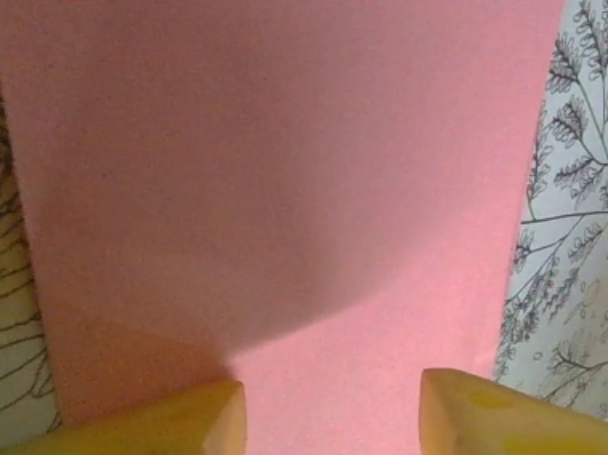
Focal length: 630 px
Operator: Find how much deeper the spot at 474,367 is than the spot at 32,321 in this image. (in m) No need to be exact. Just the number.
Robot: 0.08
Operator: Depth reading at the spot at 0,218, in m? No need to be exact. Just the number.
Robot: 0.06
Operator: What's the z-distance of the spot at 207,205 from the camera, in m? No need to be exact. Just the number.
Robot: 0.08
